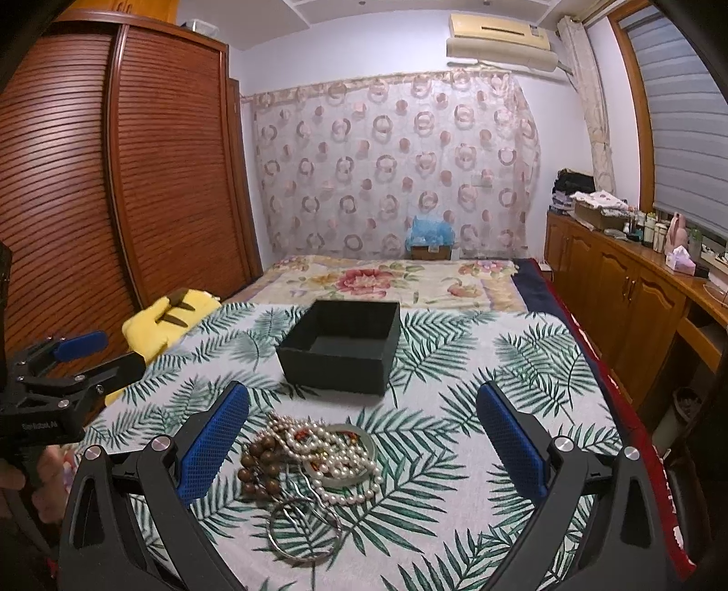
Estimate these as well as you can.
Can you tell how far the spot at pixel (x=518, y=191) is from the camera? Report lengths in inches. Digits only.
70.3
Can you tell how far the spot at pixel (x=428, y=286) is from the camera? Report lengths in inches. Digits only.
49.4
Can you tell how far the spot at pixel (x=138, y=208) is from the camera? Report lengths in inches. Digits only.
28.4
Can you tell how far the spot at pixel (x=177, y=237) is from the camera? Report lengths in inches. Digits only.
37.4
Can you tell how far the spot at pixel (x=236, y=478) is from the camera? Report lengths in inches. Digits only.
8.6
